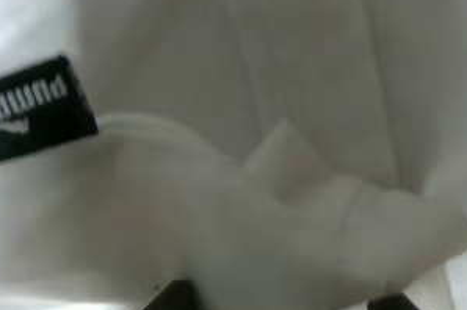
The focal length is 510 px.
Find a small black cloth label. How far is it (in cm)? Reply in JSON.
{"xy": [27, 110], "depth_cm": 10.1}
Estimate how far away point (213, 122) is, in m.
0.105
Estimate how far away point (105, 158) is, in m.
0.105
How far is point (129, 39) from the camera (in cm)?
10.0
